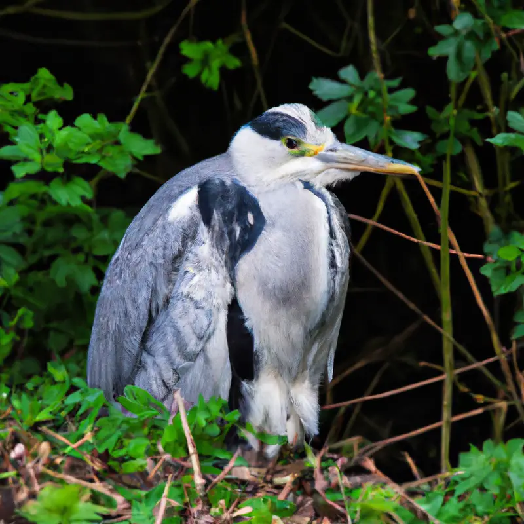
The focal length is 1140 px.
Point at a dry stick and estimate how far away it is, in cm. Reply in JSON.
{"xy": [411, 385], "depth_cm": 143.5}
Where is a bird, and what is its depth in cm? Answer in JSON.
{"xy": [257, 279], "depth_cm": 117.4}
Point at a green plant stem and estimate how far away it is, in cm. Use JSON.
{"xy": [445, 294], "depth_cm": 136.4}
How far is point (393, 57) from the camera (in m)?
1.465
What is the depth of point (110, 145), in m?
1.309
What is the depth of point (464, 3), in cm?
136.8
